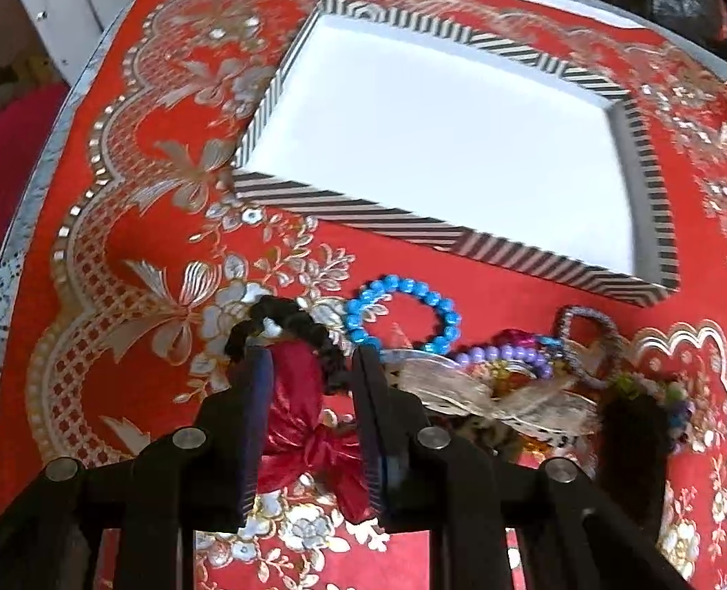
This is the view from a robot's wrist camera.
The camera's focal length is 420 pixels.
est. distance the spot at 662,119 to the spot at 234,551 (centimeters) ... 59.6
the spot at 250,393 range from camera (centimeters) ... 9.6
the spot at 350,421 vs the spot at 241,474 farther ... spot at 350,421
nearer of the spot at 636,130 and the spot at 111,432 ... spot at 111,432
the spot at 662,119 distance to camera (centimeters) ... 39.4
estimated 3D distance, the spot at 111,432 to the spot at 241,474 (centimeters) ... 18.6
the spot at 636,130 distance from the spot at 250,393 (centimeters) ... 41.7
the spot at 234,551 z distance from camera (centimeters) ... 19.5
